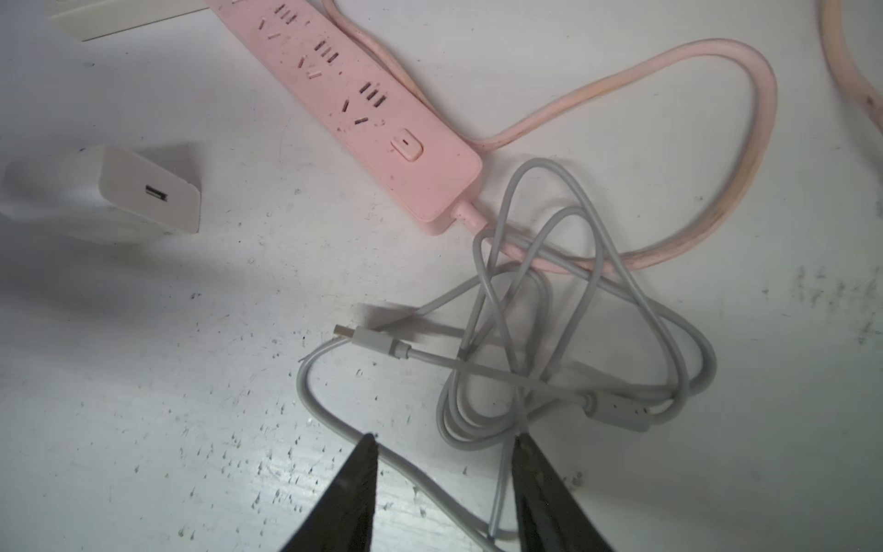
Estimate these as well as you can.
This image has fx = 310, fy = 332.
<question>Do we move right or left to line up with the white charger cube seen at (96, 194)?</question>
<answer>Left.</answer>
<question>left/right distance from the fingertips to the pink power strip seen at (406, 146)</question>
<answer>Left 0.8 in.</answer>
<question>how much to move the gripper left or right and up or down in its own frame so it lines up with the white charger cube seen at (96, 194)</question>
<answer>Left 6.6 in, up 2.1 in.</answer>
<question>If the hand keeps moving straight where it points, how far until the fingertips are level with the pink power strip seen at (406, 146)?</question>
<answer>4.2 in.</answer>
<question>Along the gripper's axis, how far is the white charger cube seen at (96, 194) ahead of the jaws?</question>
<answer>3.3 in.</answer>
